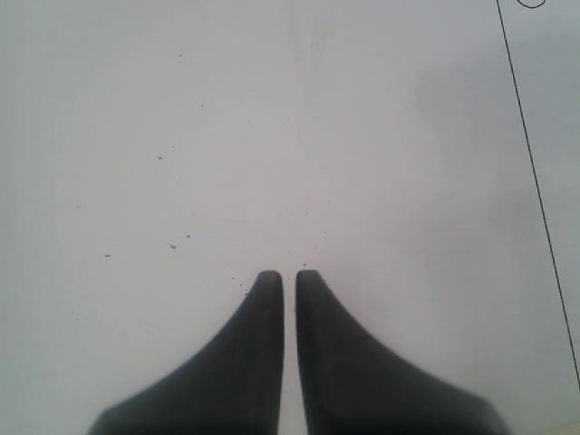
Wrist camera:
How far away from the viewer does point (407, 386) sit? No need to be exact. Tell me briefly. Somewhere near 0.06 meters.
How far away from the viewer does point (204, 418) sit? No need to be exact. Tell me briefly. Somewhere near 0.05 meters.
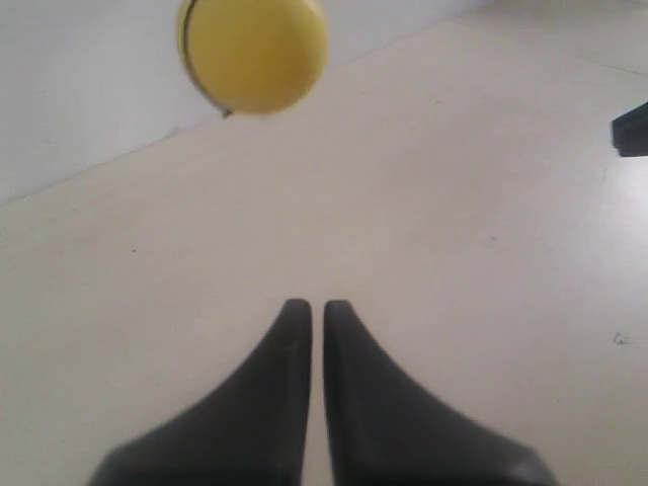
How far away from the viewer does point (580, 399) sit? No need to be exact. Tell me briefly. Somewhere near 0.32 meters.
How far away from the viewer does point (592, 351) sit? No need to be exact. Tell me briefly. Somewhere near 0.35 meters.
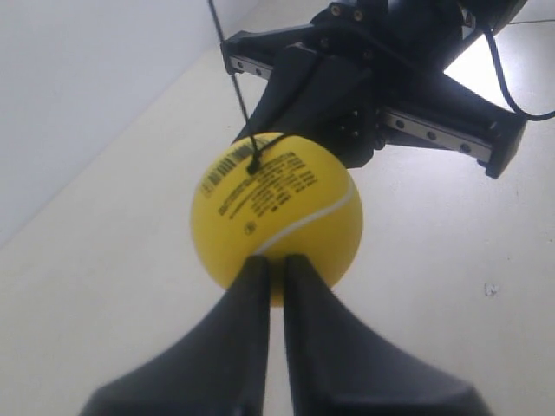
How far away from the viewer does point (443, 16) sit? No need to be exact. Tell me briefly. Somewhere near 0.20 meters.
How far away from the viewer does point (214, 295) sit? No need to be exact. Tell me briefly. Somewhere near 0.35 meters.
